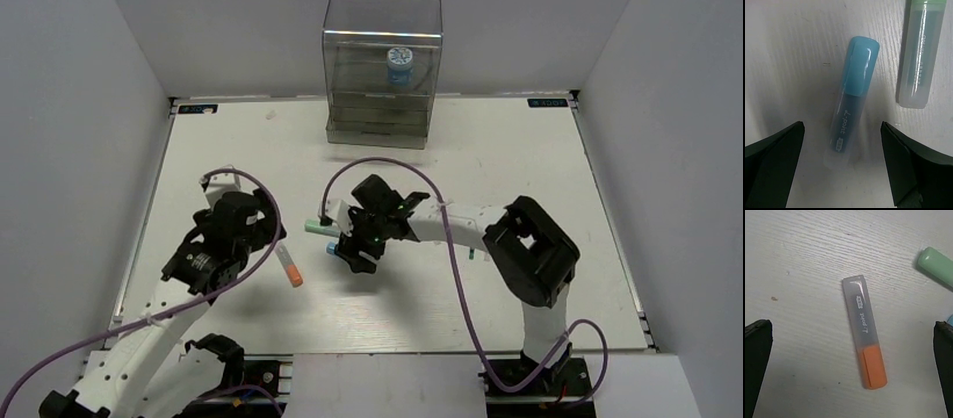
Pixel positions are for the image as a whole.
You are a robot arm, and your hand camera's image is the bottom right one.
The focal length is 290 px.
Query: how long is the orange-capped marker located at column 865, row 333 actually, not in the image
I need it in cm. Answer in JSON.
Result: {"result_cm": 11.6}
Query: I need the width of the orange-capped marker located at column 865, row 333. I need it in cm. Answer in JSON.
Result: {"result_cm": 2.5}
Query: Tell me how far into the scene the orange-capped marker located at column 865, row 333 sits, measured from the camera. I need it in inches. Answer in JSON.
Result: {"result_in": 11.6}
